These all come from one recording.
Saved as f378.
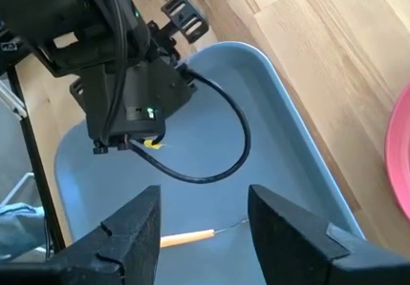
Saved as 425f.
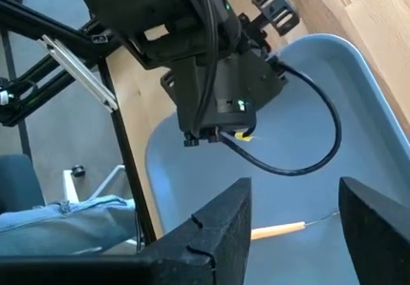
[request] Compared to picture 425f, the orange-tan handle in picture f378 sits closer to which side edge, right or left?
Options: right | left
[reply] left
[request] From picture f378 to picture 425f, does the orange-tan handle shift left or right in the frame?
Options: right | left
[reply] right
